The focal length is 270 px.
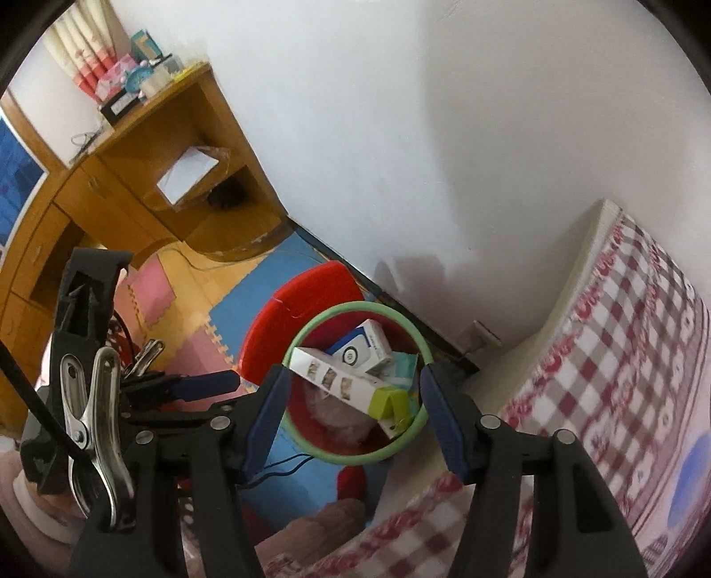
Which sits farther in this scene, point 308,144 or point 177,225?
point 177,225

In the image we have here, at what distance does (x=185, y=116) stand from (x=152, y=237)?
75.9 cm

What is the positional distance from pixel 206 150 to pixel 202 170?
11.8cm

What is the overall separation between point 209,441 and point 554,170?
0.946 feet

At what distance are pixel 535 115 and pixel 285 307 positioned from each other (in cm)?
45.9

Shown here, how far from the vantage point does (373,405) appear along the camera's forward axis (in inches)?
12.70

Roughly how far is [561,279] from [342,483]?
2.681 feet

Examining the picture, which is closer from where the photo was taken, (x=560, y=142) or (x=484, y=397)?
(x=560, y=142)

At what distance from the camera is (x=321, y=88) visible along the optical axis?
30.4 centimetres

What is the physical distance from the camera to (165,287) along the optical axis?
118.0cm

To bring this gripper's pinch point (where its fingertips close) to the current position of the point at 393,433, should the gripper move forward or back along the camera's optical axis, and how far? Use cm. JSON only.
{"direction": "forward", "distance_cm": 18.1}

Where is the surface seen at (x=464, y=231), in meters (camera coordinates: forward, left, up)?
(0.351, -0.150, 0.093)

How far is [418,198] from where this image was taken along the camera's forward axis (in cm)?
37.4

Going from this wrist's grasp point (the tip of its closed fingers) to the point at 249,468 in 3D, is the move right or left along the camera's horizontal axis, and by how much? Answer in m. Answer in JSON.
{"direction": "left", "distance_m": 0.032}

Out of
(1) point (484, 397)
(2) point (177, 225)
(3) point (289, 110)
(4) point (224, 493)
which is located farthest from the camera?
(2) point (177, 225)

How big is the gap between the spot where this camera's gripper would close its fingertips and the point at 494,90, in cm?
24.1

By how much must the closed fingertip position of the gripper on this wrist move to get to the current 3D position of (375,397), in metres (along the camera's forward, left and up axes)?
(0.195, -0.023, -0.087)

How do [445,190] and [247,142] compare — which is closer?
[445,190]

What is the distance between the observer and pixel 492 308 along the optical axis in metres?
0.439

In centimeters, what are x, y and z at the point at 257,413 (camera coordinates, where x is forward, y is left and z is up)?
(8.1, 3.3, -3.8)

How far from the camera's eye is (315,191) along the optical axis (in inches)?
25.54

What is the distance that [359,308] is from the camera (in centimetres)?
42.7

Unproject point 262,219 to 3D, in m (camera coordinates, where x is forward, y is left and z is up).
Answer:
(1.065, 0.391, 0.329)

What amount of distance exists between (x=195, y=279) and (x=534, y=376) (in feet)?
4.457

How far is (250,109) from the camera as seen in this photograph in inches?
19.72

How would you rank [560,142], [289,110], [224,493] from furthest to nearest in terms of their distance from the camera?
[289,110] > [560,142] > [224,493]

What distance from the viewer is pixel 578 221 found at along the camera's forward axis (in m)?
0.189
